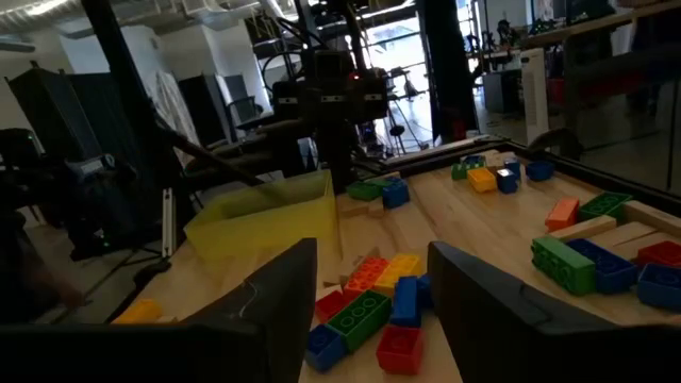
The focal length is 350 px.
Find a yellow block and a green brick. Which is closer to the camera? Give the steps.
Yellow block: at (405, 264), depth ≈ 40.4 cm
Green brick: at (360, 319), depth ≈ 33.0 cm
Comparison: 33.0 < 40.4
Closer: green brick
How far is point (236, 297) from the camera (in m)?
0.068
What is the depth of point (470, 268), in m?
0.084
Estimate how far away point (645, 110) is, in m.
3.214
